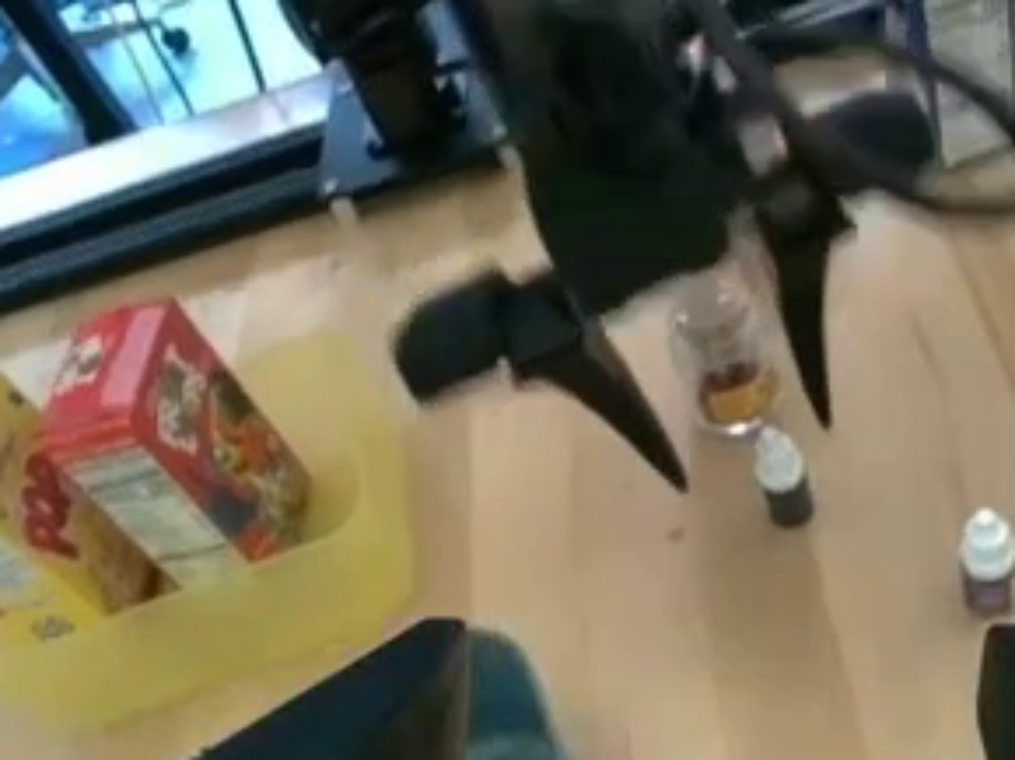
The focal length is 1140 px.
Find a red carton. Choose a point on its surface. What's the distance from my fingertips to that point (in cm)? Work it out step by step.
Where the fingertips would meet: pixel (720, 671), depth ≈ 11.0 cm
Red carton: pixel (159, 439), depth ≈ 43.1 cm
Ahead = object depth − fingertip depth = 43.1 − 11.0 = 32.1 cm
Right of the fingertips ≈ -18.4 cm
Down from the fingertips ≈ -3.2 cm
Distance = √(ahead² + right² + down²) = √(32.1² + (-18.4)² + (-3.2)²) = 37.1 cm
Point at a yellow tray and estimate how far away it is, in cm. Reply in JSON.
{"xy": [313, 604], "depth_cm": 45.7}
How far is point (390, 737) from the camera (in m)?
0.081
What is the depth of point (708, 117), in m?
0.331
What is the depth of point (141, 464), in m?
0.428
